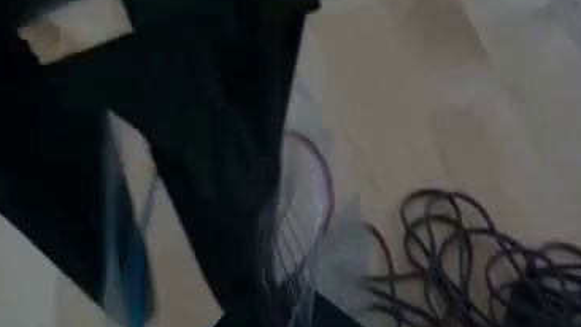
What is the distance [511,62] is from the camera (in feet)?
0.996

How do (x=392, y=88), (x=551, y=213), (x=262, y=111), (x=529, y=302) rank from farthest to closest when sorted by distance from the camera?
(x=392, y=88) → (x=551, y=213) → (x=529, y=302) → (x=262, y=111)

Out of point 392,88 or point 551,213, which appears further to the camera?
point 392,88

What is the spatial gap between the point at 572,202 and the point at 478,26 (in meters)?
0.117

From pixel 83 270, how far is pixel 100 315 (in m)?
0.150

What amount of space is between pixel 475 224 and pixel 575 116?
0.263ft

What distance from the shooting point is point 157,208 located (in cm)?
28.1

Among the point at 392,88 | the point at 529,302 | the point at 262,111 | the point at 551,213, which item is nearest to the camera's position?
the point at 262,111

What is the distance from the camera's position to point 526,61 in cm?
30.3

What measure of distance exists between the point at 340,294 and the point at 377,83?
125 millimetres

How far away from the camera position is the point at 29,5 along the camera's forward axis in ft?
0.330

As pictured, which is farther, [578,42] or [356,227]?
[578,42]

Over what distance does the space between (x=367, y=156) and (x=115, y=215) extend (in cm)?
17.8

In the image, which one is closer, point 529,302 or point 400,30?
point 529,302

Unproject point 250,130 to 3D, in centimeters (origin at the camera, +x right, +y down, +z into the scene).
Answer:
(-0.8, -0.6, 10.5)

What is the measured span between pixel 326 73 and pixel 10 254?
21.2 centimetres

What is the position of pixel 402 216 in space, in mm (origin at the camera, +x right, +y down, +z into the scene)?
(54, 27, 263)

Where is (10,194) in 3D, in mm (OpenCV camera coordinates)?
(-63, 7, 109)

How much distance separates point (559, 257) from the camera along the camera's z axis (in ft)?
0.805

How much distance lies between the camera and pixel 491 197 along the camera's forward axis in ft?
0.867

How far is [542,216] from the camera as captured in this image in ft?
0.843

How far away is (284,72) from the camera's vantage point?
0.113 metres

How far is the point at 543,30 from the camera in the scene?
313 millimetres
